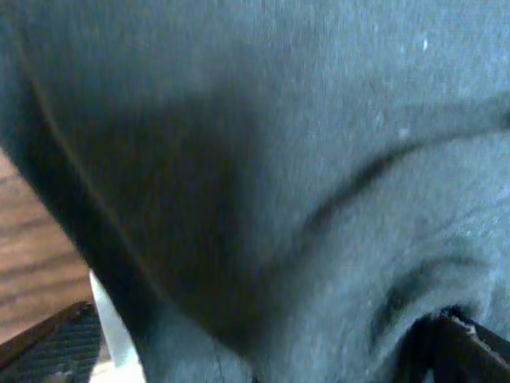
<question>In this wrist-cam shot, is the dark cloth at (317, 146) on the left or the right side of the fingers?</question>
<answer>right</answer>
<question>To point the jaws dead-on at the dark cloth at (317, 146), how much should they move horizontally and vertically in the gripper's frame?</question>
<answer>right 1.2 cm, up 4.3 cm</answer>
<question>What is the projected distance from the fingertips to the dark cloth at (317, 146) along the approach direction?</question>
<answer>about 0.8 cm</answer>
